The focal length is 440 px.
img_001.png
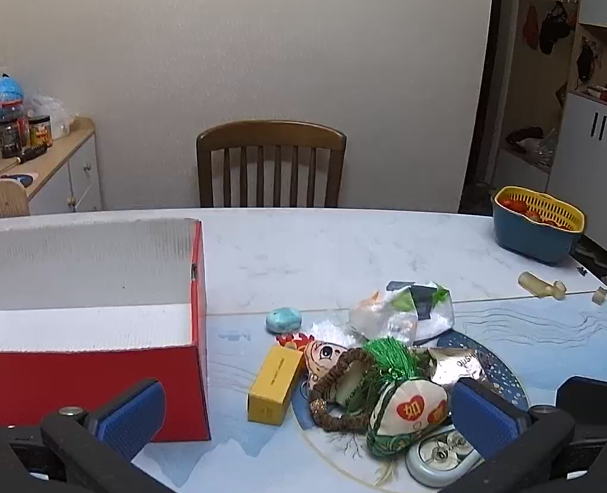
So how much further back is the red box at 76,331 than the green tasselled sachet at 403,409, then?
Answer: approximately 13.4 cm
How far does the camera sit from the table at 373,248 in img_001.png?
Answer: approximately 68.0 cm
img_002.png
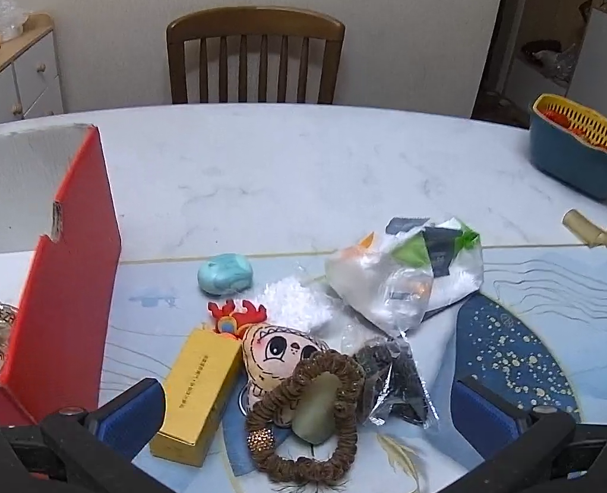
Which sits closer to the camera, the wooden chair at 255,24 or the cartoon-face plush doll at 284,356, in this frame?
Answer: the cartoon-face plush doll
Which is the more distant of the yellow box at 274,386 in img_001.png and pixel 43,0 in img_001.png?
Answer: pixel 43,0 in img_001.png
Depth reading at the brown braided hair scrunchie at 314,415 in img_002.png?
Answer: approximately 22.4 cm
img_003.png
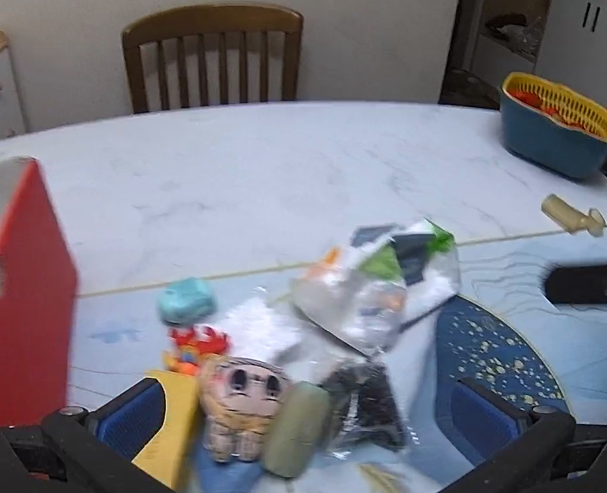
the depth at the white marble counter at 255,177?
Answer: approximately 43.2 cm
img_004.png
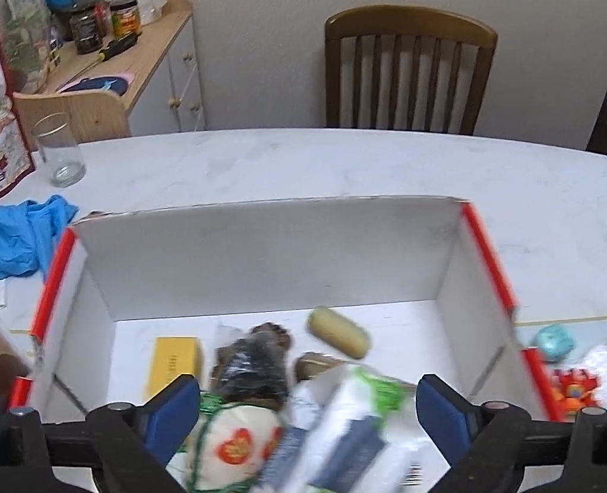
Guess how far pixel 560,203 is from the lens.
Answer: approximately 47.3 cm
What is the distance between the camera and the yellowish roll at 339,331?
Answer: approximately 32.4 cm
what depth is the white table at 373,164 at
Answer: approximately 51.1 cm
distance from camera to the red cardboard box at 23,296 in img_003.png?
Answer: approximately 20.5 cm
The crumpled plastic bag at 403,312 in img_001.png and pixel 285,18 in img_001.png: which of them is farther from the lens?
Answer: pixel 285,18 in img_001.png
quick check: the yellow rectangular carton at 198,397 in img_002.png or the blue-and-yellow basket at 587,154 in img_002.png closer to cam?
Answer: the yellow rectangular carton
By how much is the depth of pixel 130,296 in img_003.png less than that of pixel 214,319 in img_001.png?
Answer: 18.8 cm
